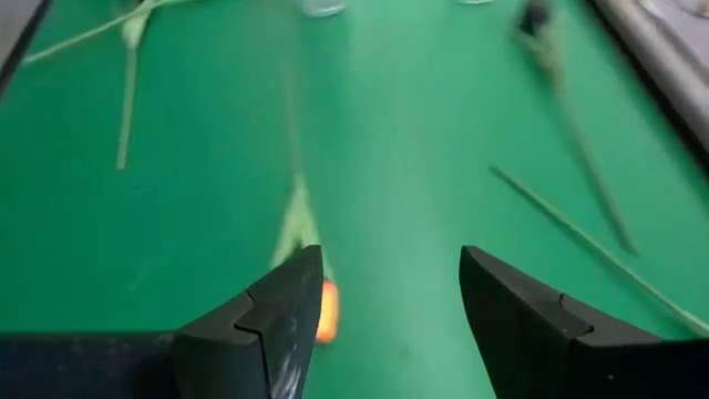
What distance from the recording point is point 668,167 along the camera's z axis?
1.131 ft

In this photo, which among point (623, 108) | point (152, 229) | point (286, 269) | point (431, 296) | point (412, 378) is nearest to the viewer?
point (286, 269)

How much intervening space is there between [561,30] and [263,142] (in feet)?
1.318

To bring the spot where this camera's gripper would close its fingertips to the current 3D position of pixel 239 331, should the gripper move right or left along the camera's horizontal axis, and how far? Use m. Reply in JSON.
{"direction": "left", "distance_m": 0.030}

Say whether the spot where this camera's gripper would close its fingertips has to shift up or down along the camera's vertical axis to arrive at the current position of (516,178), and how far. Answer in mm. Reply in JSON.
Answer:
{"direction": "up", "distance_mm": 40}

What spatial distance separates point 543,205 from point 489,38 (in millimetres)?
246

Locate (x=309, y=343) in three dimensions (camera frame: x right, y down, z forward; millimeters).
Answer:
(-13, 36, 90)

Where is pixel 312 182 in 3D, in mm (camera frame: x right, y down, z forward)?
(-45, -18, 343)

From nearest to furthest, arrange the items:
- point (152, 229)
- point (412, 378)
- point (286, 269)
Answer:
point (286, 269)
point (412, 378)
point (152, 229)

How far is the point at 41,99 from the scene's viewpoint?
1.330ft

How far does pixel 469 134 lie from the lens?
37.2 cm

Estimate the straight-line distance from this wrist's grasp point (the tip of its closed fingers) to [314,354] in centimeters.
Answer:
18.7

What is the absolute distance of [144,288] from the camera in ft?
0.958

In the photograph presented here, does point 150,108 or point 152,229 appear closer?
point 152,229

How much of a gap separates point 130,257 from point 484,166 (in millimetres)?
333

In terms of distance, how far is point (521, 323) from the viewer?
0.072 metres

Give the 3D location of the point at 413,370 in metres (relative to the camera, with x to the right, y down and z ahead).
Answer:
(0.039, 0.122, 0.258)

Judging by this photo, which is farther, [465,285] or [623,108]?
[623,108]

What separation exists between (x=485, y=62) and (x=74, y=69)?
1.633 feet

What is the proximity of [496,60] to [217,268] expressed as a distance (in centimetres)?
38.6

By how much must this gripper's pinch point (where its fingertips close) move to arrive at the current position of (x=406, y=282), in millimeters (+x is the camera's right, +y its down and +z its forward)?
(27, 47, 183)

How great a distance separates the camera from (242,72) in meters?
0.426

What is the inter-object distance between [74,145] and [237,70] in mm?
189

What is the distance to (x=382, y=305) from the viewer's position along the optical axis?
11.12 inches

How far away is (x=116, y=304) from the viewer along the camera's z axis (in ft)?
0.938

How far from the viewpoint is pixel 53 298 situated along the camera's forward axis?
28.9cm

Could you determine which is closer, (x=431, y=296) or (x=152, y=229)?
(x=431, y=296)
